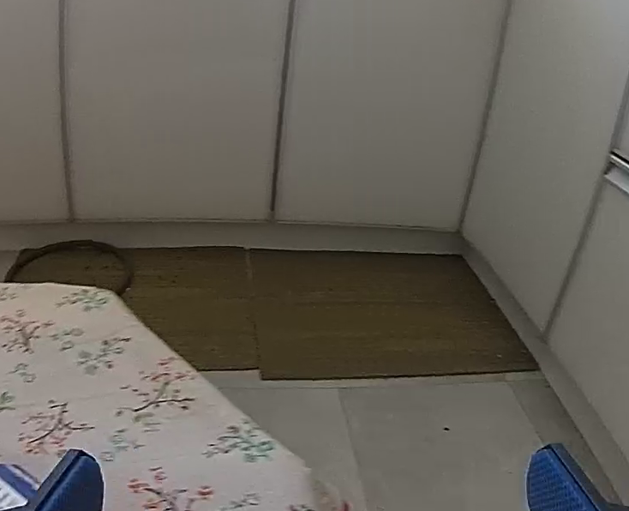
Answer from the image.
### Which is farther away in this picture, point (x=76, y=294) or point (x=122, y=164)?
Point (x=122, y=164)

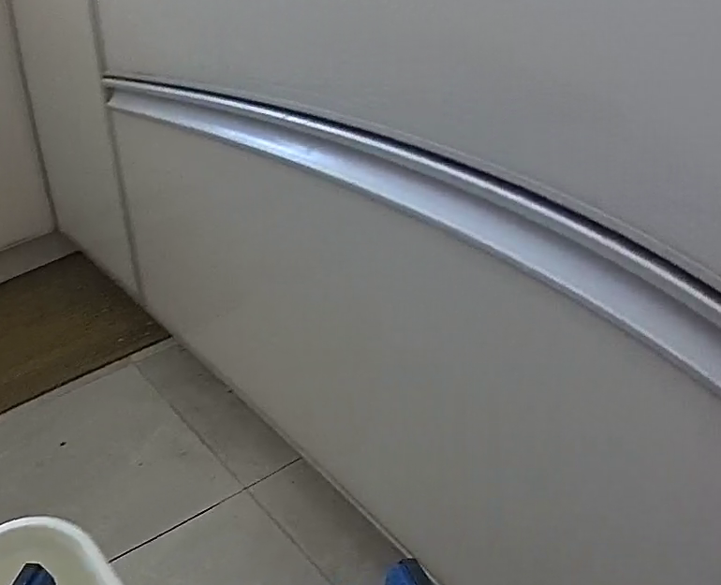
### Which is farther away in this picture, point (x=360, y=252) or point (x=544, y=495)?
Point (x=360, y=252)

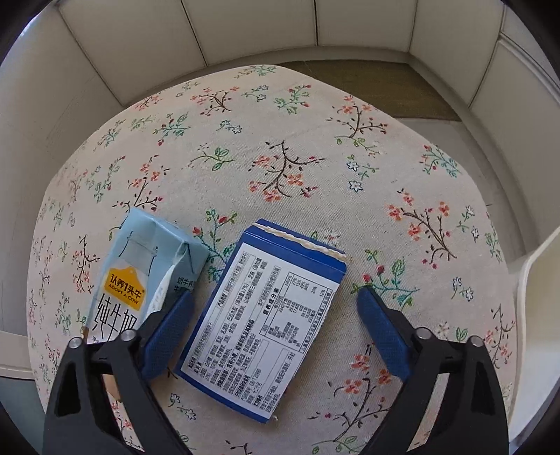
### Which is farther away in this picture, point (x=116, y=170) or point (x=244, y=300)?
Point (x=116, y=170)

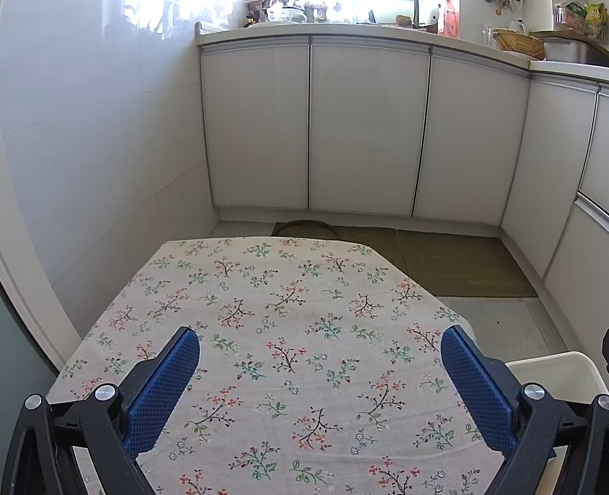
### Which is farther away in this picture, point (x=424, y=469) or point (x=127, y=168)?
Point (x=127, y=168)

